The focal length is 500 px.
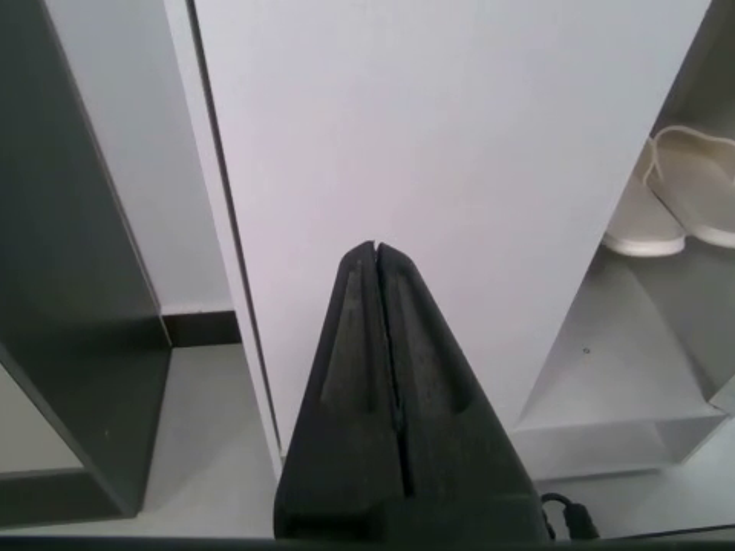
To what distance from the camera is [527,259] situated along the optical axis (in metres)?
0.397

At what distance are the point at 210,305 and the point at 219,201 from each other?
1.864 ft

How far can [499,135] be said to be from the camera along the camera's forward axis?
12.37 inches

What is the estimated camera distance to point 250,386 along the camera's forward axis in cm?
83.3

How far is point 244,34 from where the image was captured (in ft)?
0.807

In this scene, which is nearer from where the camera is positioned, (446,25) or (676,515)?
(446,25)

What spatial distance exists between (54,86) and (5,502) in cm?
51.6

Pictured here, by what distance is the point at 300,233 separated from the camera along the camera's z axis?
1.118 feet

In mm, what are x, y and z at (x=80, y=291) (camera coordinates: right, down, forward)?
(-327, 18, 555)

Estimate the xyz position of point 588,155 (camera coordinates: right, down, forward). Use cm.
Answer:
(14.1, -7.7, 33.5)

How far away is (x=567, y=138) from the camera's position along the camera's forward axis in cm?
32.3

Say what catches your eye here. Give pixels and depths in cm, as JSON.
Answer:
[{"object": "white slippers", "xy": [697, 192], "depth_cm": 52.9}]

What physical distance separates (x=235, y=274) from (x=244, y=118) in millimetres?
117

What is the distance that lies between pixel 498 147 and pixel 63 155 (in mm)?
465

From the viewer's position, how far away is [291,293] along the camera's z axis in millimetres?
379

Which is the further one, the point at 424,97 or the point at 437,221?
the point at 437,221

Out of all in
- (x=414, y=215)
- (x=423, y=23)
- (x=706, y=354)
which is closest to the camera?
(x=423, y=23)

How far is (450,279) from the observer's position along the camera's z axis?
1.308 feet
